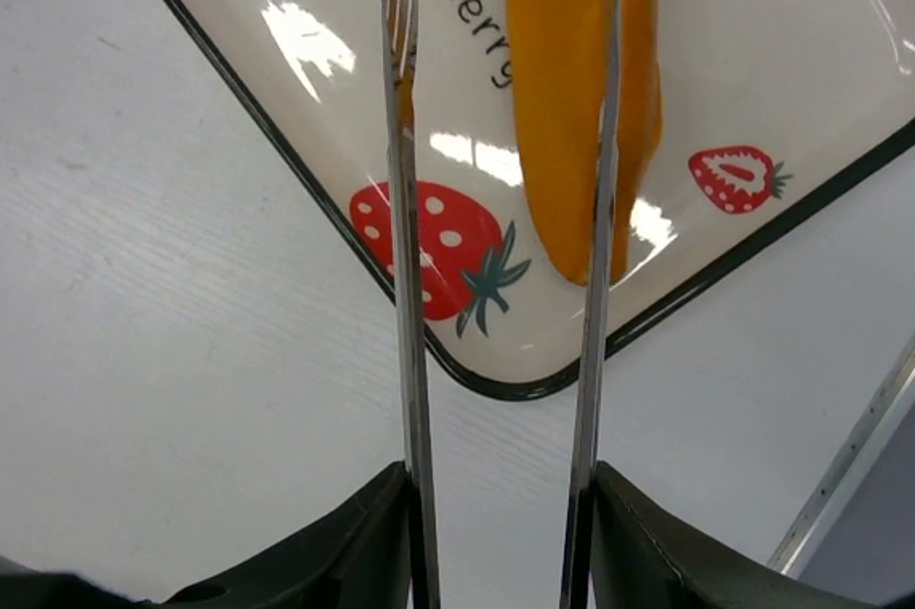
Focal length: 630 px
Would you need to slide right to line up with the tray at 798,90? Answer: Yes.
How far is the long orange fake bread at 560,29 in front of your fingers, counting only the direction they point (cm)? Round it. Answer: Approx. 16cm.
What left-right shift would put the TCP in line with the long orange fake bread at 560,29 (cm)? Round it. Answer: Right by 2cm.
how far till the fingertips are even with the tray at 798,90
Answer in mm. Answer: Approx. 194mm.
